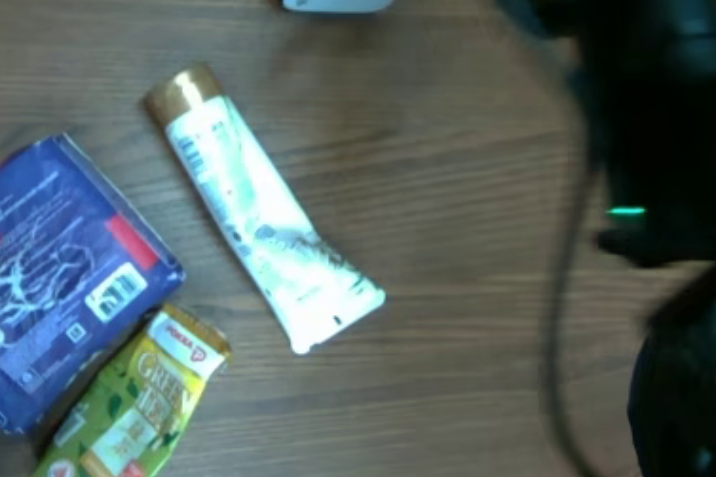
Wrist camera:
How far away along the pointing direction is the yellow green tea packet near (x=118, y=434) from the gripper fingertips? Around 18.0 centimeters forward.
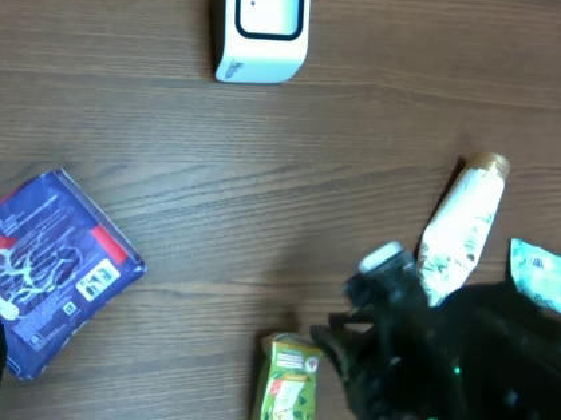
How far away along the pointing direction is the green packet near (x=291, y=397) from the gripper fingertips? Around 20.9 centimeters forward.
